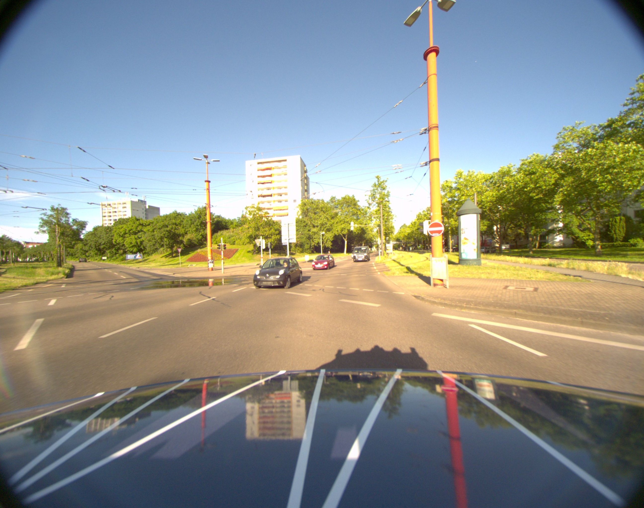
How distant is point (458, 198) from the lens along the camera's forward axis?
34.3 metres

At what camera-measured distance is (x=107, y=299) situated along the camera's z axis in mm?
9744

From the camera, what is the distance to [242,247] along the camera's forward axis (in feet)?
175

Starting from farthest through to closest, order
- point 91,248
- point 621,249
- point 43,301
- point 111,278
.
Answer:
point 91,248, point 621,249, point 111,278, point 43,301

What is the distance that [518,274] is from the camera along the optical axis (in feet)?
40.9

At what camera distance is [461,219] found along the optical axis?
17.7 metres

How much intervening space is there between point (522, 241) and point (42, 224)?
99.5 metres

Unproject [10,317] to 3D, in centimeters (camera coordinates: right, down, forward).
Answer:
(-937, 183, 678)

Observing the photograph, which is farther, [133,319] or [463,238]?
[463,238]

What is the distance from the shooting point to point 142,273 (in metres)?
24.1

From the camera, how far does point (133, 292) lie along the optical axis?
11.9 meters

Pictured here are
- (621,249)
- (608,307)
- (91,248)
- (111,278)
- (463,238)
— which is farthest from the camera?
(91,248)

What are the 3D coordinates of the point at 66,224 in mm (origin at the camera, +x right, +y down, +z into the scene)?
(-30389, -3832, 26729)

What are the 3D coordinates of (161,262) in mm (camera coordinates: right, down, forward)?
(-32961, 1257, 46194)

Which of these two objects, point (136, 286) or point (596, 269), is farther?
point (136, 286)

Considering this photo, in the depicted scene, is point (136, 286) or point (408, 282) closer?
point (408, 282)

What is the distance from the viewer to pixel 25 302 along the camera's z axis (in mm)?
9333

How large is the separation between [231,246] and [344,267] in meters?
38.4

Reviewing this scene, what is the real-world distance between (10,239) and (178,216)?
4207 centimetres

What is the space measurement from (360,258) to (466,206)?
631 inches

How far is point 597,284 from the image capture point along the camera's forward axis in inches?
350

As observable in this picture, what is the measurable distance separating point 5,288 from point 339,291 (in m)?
20.1

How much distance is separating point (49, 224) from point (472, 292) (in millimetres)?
41116
